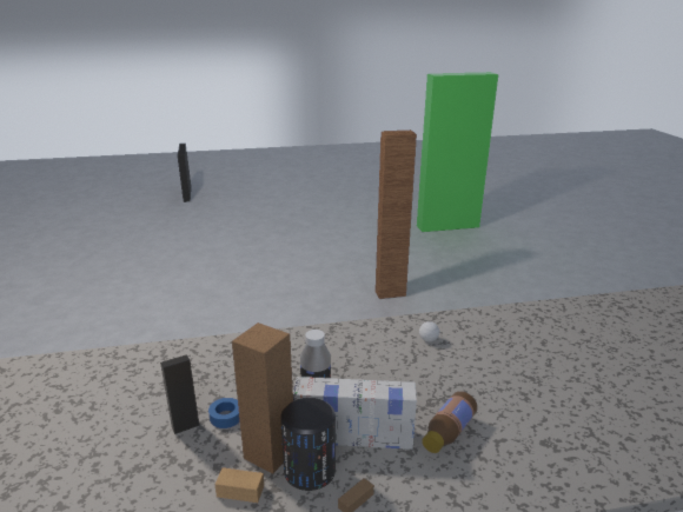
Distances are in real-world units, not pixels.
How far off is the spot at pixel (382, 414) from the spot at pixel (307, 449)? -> 136 mm
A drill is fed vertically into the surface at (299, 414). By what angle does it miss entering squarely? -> 0°
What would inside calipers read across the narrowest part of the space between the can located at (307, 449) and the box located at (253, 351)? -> 6 mm
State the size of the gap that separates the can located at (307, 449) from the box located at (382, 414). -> 20 mm
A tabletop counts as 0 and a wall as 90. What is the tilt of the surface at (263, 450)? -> 90°
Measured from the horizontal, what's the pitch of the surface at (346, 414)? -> 90°
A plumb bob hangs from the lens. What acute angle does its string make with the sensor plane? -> 25°
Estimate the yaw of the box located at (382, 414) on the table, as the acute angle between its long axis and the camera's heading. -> 86°
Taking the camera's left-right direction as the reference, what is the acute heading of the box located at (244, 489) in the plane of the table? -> 10°
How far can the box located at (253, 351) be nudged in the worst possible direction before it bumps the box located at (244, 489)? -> 24 mm
